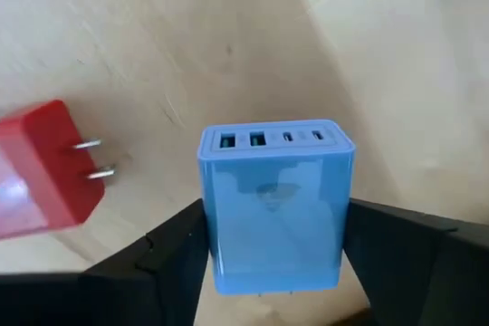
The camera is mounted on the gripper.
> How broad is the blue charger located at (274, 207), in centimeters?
About 4.4 cm.
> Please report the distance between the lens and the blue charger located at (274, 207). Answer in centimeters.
About 9.0 cm.
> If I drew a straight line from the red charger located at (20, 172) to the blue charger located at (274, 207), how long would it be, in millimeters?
About 87 mm.
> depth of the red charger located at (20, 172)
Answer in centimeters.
About 10.0 cm.
